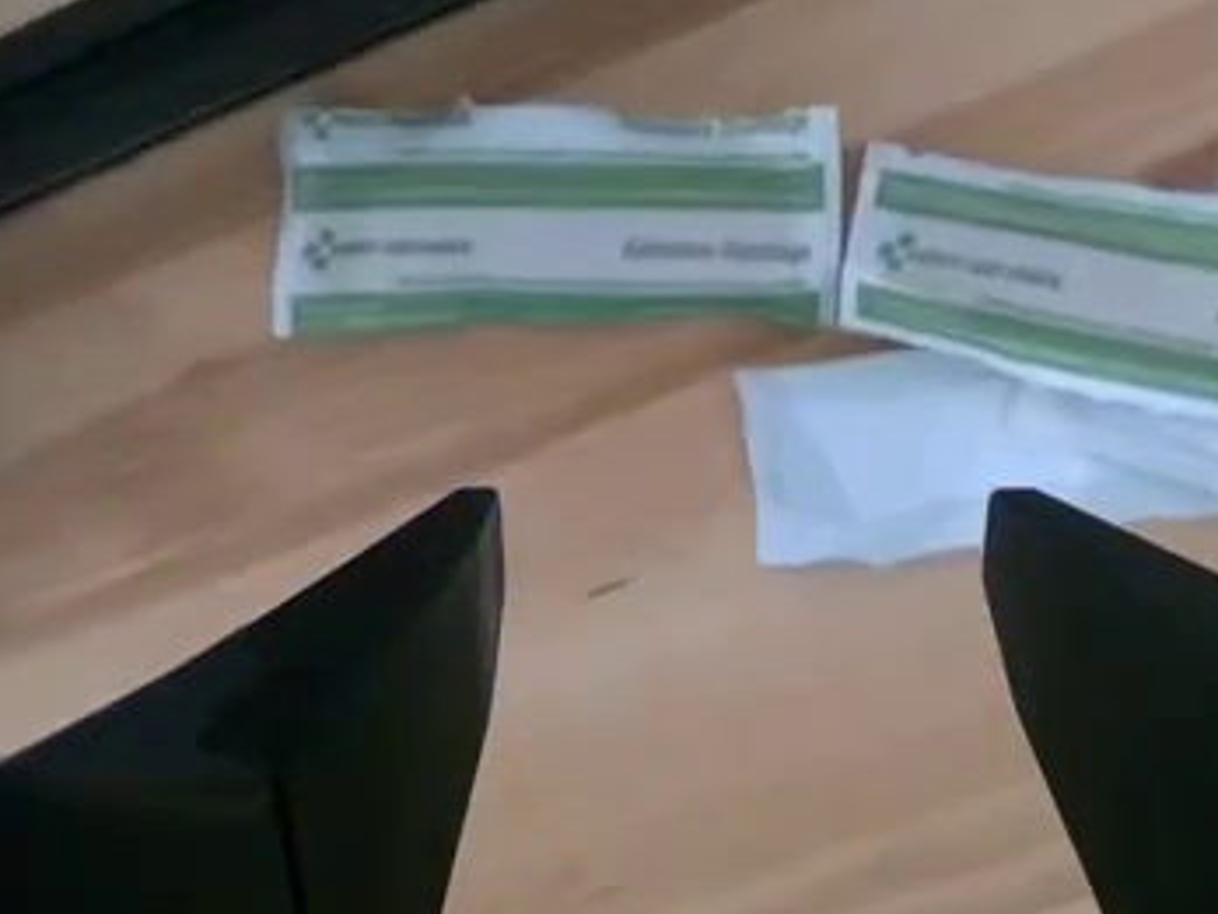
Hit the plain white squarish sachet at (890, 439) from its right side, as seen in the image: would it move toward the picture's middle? Yes
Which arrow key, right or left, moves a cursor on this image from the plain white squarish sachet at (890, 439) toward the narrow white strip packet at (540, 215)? Left
